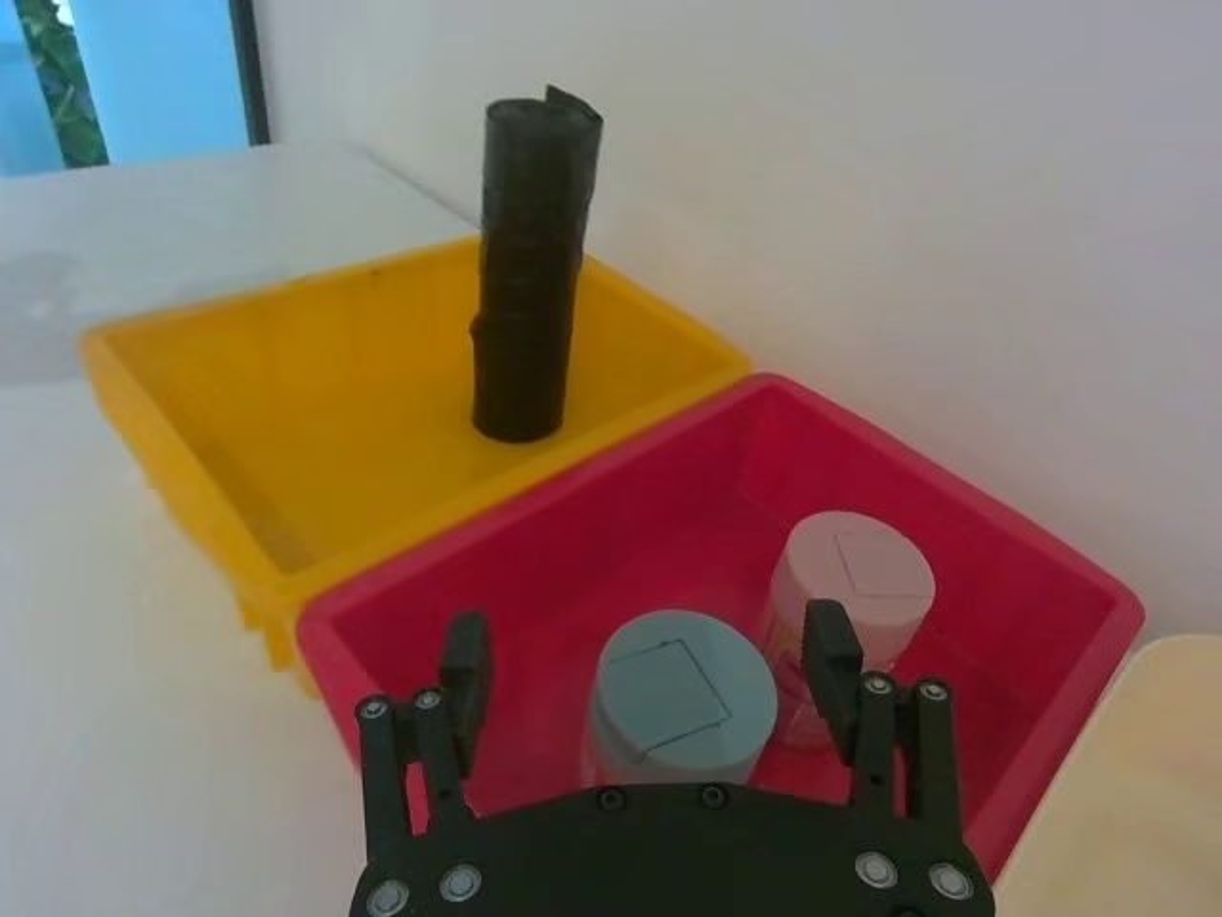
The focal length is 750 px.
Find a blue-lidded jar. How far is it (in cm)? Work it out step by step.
Pixel: (678, 698)
Opposite edges: (592, 696), (778, 696)
Apparent size = 778 - 592 = 186 px
True size: about 4.4 cm
Distance from the camera = focal length * true size / apparent size = 750 * 4.4 / 186 = 17.7 cm
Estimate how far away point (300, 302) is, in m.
0.35
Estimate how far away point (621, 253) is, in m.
0.46
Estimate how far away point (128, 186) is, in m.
0.55
